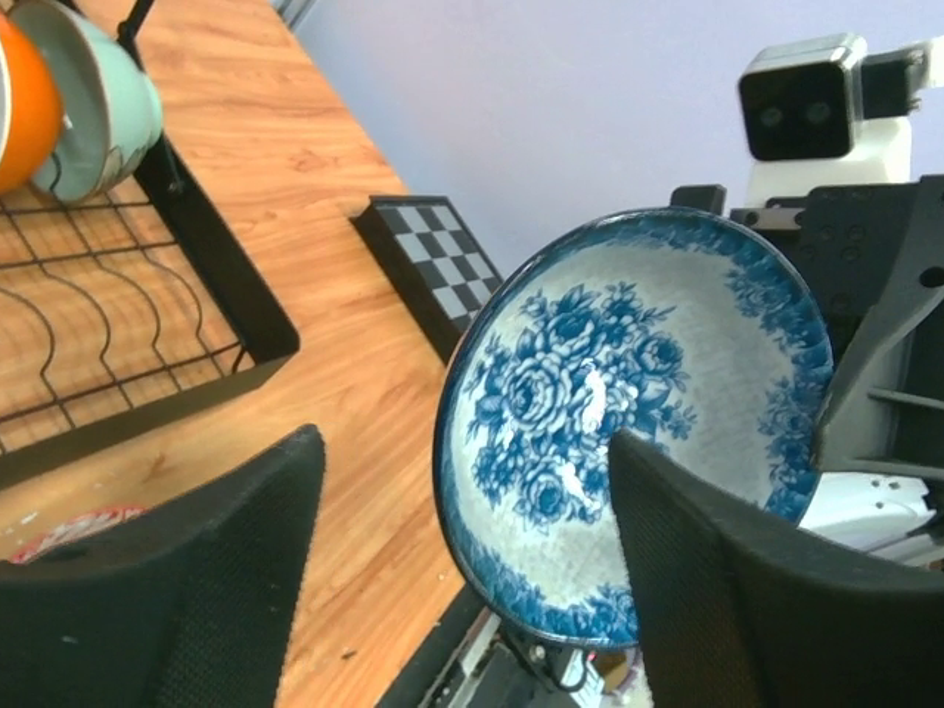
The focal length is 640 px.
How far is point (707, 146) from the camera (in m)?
0.712
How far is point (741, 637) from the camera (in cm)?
7.8
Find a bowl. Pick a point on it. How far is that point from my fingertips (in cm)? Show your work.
Where the fingertips would meet: at (464, 440), depth ≈ 14.9 cm
Bowl: at (649, 335), depth ≈ 18.2 cm
Ahead = object depth - fingertip depth = 18.2 - 14.9 = 3.3 cm
Right of the fingertips ≈ 5.3 cm
Down from the fingertips ≈ -2.6 cm
Total distance = sqrt(ahead^2 + right^2 + down^2) = sqrt(3.3^2 + 5.3^2 + (-2.6)^2) = 6.8 cm
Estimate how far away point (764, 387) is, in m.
0.185
